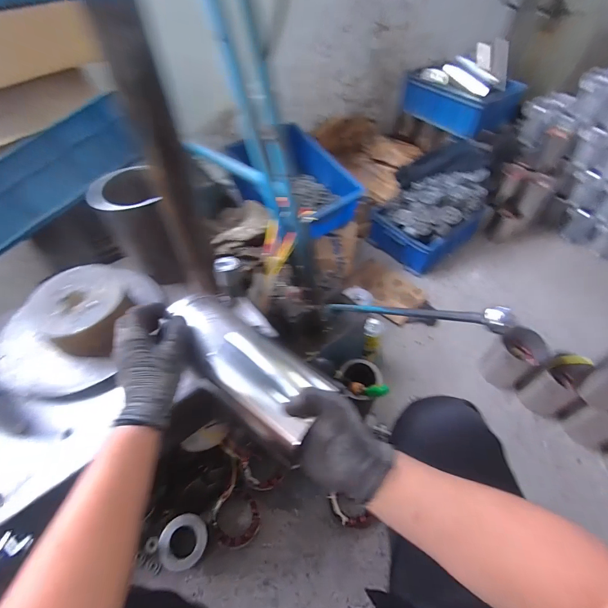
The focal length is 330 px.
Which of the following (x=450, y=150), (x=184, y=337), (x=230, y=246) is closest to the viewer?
(x=184, y=337)

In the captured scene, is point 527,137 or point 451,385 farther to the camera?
point 527,137

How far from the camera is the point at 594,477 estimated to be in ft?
2.772

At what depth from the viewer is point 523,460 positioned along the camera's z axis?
0.897 meters

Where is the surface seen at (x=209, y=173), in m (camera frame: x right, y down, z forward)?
(-0.297, -0.413, 1.038)

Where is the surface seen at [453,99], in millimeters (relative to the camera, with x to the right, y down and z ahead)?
(603, -825, 1327)

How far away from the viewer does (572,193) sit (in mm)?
1341

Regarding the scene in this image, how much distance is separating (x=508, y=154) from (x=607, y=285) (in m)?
0.681

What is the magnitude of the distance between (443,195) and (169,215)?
0.951 metres

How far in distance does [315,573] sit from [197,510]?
29.8 centimetres

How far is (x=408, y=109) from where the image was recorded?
4.870 ft

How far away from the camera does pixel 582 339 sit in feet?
3.519

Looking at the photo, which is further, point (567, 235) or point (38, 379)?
point (567, 235)

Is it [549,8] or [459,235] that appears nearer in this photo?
[459,235]

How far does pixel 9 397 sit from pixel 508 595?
0.697 meters

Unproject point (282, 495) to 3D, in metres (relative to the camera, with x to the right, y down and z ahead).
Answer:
(-0.053, 0.468, 0.803)

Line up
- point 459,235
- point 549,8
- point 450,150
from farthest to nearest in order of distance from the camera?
point 549,8 → point 459,235 → point 450,150

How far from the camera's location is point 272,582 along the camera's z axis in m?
0.728

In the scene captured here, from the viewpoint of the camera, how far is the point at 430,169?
1.126 m

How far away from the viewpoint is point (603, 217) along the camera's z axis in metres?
1.304

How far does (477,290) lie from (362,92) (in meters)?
0.945

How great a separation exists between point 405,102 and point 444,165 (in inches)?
22.11

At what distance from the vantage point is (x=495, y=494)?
1.109 ft
